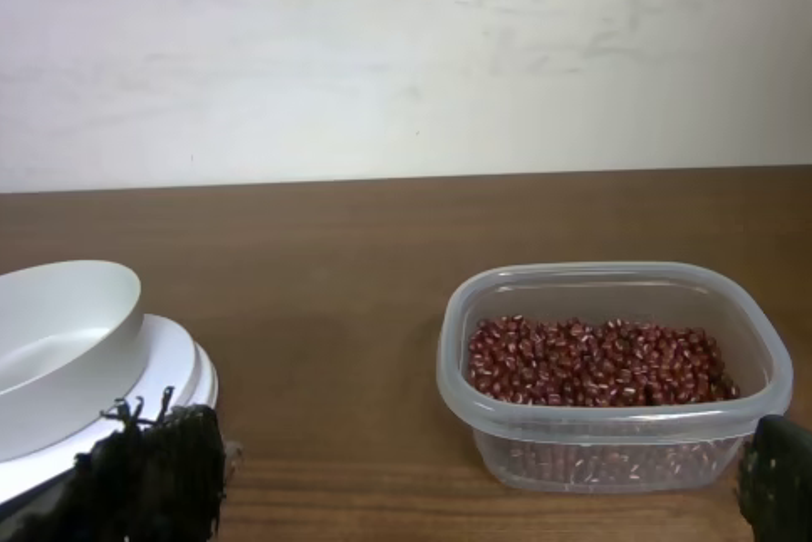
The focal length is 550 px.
The bowl located at (x=42, y=338), left of the hand or right of it? Format: JSON
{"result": "left"}
Quick one: depth of the bowl located at (x=42, y=338)? I need it in inches. No need to be exact. Format: JSON
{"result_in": 13}
